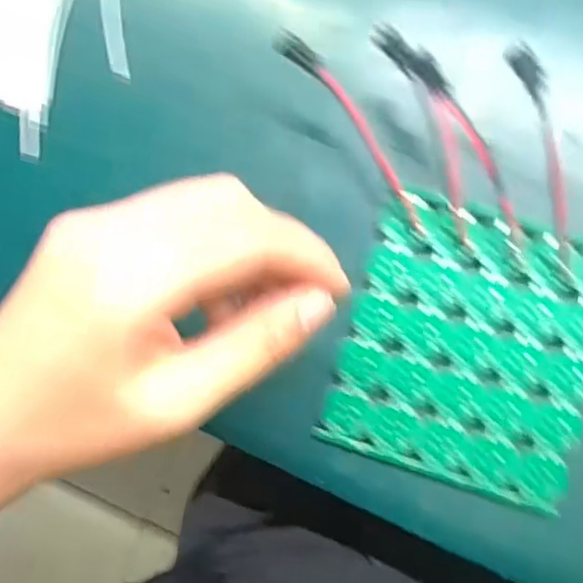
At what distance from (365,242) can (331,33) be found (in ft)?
0.349

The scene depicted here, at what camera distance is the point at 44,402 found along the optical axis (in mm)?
182

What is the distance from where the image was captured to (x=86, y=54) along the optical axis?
0.315 m

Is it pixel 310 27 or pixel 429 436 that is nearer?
pixel 429 436

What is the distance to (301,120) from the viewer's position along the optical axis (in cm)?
30.4

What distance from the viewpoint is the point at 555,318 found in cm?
27.1

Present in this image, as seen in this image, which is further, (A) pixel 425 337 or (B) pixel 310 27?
(B) pixel 310 27

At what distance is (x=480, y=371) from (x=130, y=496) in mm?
798

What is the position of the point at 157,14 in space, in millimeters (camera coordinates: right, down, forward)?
(-65, -135, 317)

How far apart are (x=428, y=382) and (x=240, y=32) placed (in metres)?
0.191

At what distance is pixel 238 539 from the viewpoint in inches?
15.85

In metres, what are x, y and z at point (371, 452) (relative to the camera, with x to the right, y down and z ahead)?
(0.035, 0.071, 0.280)

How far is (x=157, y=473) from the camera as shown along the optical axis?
3.203ft

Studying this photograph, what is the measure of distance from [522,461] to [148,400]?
17.0 cm

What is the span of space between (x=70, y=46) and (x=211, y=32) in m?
0.068

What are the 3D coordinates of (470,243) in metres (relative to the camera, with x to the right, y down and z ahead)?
(0.079, -0.021, 0.279)

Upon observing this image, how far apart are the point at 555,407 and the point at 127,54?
0.257 m

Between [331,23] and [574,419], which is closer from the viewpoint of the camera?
[574,419]

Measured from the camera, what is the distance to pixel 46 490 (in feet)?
2.955

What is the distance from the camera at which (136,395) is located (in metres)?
0.184

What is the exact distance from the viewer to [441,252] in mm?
280
